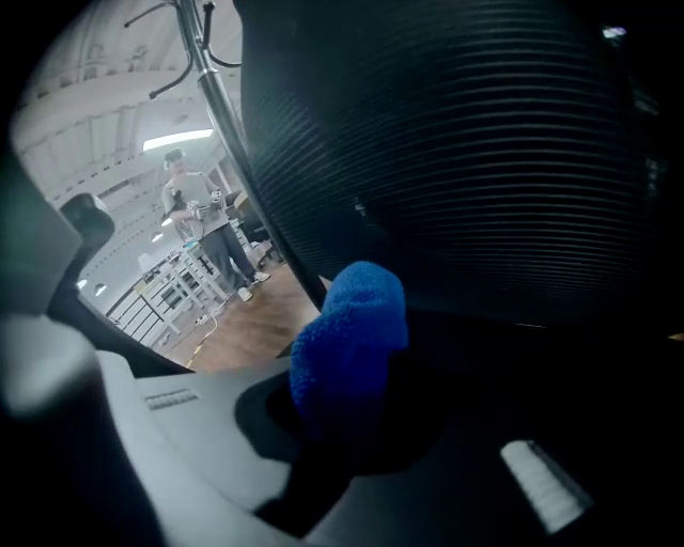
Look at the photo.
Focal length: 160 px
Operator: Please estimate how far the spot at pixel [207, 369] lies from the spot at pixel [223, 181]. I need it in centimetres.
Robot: 378.2 cm
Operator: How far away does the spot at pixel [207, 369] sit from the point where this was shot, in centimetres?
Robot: 83.5 cm
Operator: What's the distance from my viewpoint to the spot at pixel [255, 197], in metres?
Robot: 0.254 m
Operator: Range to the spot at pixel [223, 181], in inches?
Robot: 111.1 in
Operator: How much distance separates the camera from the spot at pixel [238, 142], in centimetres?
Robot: 20.7 cm
